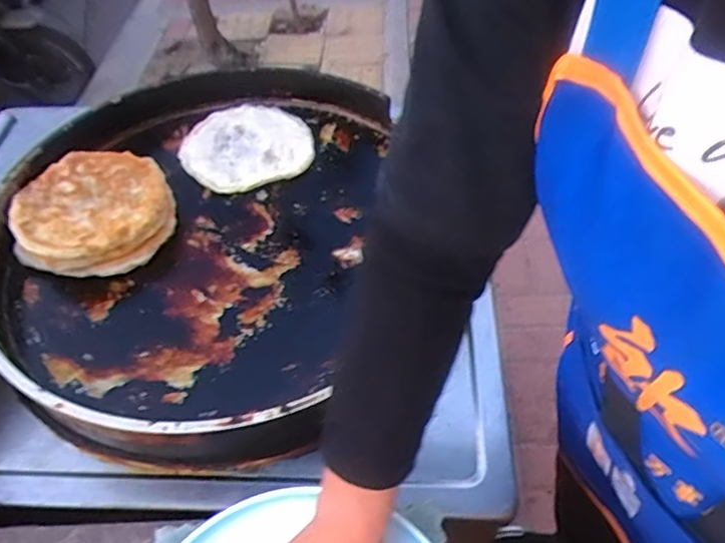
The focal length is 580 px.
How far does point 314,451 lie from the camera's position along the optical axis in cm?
56.5

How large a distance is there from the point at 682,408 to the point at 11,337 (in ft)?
2.01

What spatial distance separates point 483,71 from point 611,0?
6.3cm

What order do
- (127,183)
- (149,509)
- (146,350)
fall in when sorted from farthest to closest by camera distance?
(127,183), (146,350), (149,509)

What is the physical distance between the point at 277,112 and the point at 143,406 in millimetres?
466

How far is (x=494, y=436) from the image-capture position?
0.57 m

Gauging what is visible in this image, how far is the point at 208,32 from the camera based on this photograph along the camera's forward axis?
7.969 ft

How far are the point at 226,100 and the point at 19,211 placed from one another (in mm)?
330

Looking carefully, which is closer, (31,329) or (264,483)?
(264,483)

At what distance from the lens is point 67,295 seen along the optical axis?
2.130 feet

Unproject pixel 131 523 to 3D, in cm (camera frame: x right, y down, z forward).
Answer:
(-19.7, 21.6, 49.8)

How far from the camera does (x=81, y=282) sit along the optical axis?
65.8cm

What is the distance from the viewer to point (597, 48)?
8.11 inches

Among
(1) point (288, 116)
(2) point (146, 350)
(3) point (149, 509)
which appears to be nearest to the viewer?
(3) point (149, 509)

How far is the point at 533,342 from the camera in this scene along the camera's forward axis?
4.527 ft

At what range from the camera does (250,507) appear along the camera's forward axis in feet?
1.54

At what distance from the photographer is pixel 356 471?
38.6cm

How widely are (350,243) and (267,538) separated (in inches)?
13.33

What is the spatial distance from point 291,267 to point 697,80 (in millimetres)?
523

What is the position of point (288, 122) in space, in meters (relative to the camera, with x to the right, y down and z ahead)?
(-0.105, -0.210, 0.819)

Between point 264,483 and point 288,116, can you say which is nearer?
point 264,483

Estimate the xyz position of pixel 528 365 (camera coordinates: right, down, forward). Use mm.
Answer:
(390, 220, 1361)

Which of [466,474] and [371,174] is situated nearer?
[466,474]
